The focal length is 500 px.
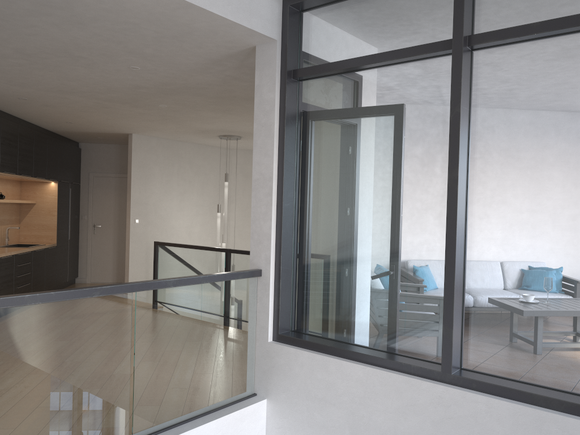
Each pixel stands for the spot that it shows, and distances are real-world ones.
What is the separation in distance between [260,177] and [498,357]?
189 centimetres

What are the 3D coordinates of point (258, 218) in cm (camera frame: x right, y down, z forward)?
(-22, 1, 358)

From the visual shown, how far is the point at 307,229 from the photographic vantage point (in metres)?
3.51

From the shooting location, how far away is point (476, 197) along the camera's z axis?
2.78 m

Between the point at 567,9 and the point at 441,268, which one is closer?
the point at 567,9

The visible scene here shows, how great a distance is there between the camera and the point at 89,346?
101 inches

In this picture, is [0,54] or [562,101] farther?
[0,54]

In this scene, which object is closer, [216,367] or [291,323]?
[216,367]

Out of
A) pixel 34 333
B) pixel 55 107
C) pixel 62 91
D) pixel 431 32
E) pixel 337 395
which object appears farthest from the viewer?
pixel 55 107

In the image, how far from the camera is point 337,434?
3141mm

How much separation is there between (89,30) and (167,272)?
4439 mm

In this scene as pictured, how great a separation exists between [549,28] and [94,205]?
883 centimetres

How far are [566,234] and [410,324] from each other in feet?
3.29

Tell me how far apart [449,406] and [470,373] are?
0.22 meters

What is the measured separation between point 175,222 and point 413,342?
6.57m

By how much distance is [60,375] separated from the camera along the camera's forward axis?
246 cm

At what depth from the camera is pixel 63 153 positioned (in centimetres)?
868

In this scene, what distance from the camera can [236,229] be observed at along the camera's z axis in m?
9.99

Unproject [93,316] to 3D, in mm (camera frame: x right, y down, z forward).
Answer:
(-1013, 513, 2592)

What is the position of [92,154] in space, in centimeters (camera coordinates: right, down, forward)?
(-381, -121, 968)

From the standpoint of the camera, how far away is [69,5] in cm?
298

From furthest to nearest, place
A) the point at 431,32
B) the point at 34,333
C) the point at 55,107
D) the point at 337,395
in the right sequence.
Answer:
the point at 55,107 → the point at 337,395 → the point at 431,32 → the point at 34,333

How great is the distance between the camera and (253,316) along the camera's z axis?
3.53m
